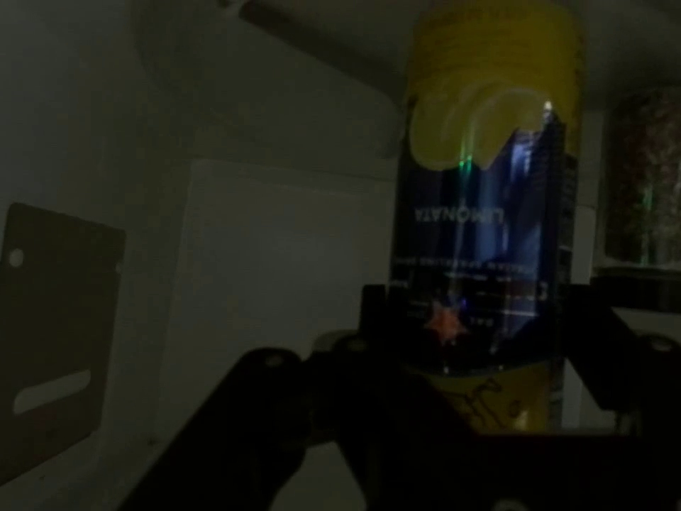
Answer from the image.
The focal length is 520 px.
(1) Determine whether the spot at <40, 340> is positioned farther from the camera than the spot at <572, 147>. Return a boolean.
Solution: True
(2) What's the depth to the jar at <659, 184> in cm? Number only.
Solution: 19.0
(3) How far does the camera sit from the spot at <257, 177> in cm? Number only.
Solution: 43.1
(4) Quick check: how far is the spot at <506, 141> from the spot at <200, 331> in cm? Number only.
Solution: 34.4
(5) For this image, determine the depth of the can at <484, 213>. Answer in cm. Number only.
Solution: 14.0
